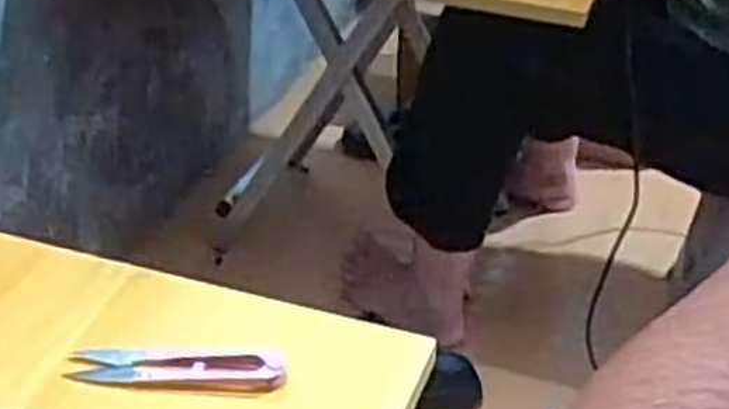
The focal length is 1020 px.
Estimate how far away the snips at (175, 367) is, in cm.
48.0
